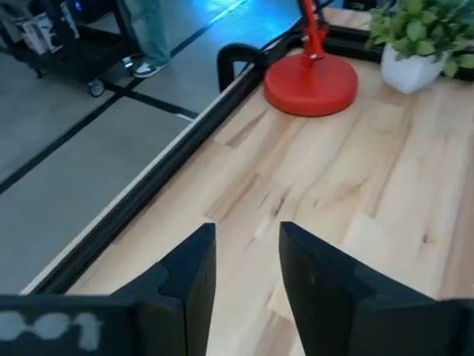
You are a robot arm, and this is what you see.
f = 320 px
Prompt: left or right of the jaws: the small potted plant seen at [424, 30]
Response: Right.

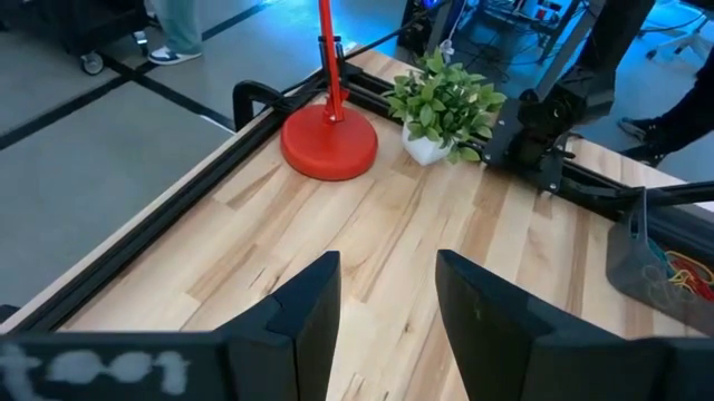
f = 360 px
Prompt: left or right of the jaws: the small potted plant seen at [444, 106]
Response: Right.

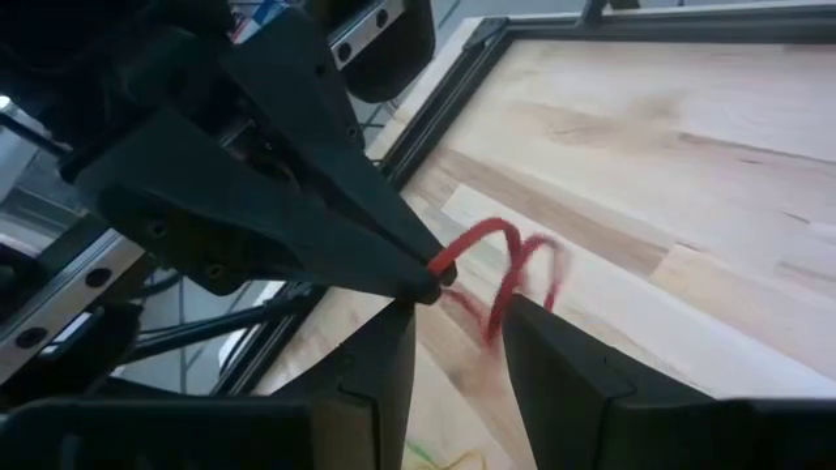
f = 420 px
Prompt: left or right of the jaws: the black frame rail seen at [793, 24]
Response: Right.

